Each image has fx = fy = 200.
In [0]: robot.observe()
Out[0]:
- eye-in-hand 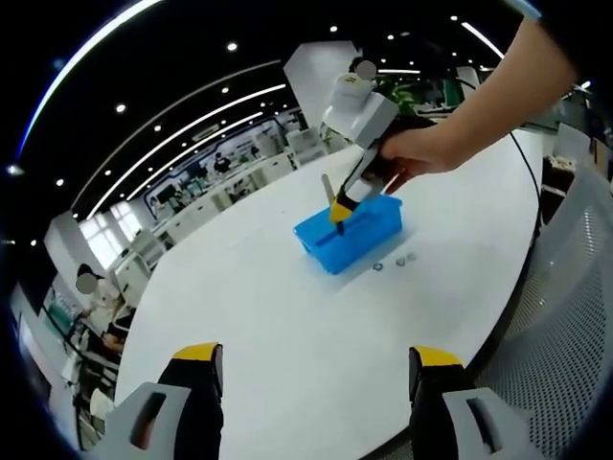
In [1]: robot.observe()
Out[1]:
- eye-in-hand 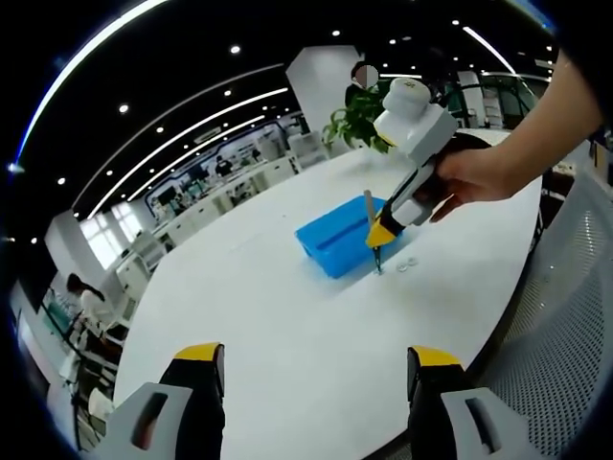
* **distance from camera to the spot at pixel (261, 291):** 352 millimeters
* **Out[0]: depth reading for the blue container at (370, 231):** 305 millimeters
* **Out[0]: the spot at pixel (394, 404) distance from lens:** 135 millimeters
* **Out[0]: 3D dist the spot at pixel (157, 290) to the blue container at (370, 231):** 730 millimeters
